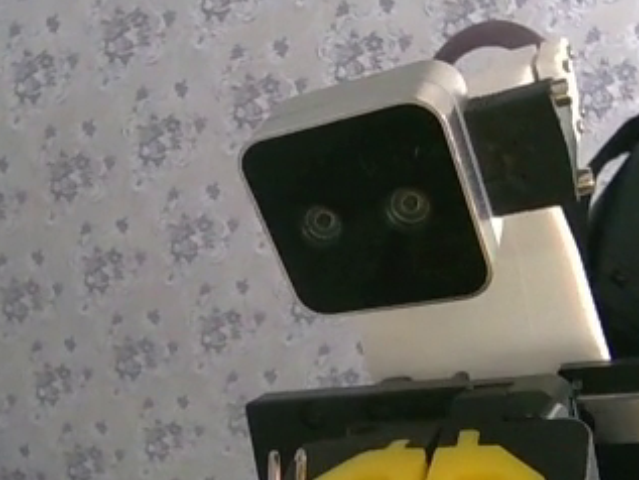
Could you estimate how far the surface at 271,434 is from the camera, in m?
~0.170 metres
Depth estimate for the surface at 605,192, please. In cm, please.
~22.3 centimetres
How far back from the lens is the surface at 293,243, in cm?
~15.7 centimetres
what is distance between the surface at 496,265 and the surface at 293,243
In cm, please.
~4.0 centimetres
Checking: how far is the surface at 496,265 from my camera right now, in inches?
~6.2 inches
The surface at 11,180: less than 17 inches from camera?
no
